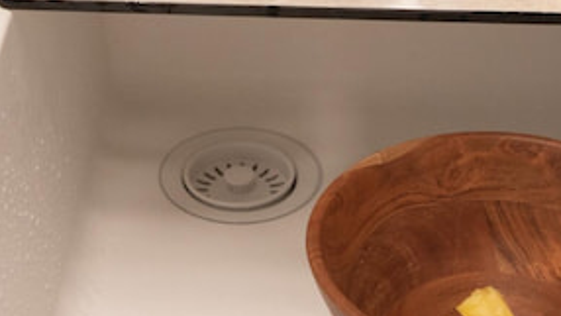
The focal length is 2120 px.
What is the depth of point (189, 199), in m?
1.40
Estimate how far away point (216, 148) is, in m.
1.46
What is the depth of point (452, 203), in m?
1.30
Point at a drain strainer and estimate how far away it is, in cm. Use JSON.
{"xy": [240, 175], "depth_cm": 142.6}
